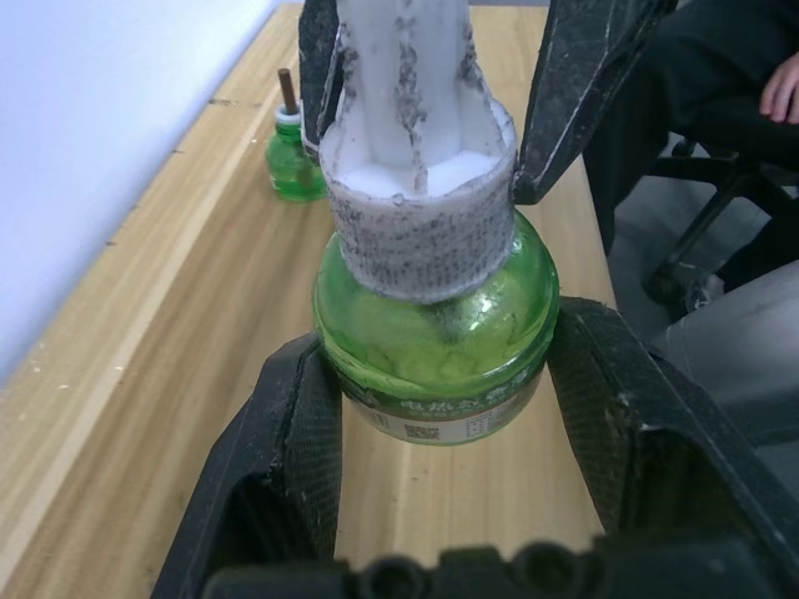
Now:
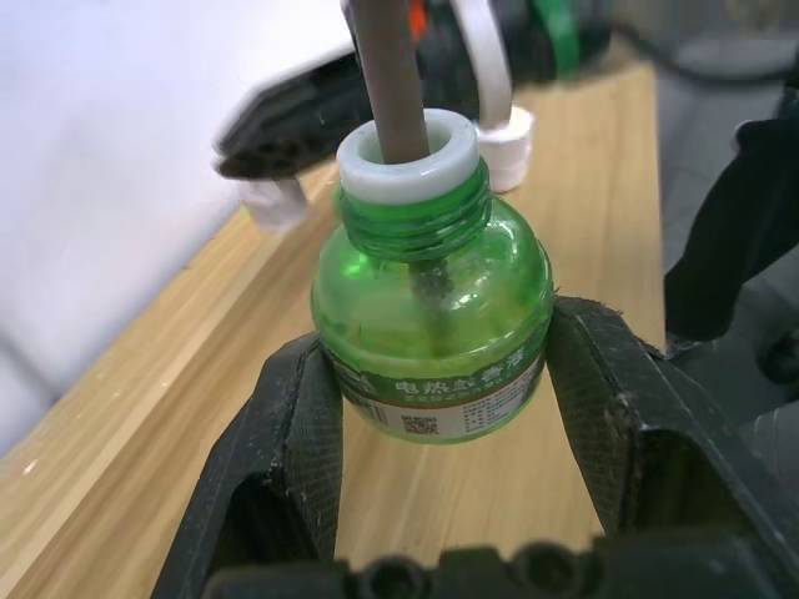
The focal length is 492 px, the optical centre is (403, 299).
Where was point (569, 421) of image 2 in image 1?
on the gripper
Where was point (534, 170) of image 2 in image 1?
hidden
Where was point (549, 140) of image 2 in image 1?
hidden
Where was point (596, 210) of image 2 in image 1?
hidden
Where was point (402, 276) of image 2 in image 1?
moved
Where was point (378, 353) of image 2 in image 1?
moved
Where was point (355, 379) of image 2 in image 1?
on the gripper
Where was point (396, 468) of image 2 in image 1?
hidden
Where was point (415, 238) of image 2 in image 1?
moved
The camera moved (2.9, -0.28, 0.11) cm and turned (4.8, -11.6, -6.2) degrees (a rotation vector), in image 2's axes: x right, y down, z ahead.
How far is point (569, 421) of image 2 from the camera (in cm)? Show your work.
Same point in image 1: it moves with the camera, so can't triangulate
Estimated depth ≈ 8.7 cm
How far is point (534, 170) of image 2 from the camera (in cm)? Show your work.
Same point in image 1: hidden, so can't triangulate
Estimated depth ≈ 34.5 cm
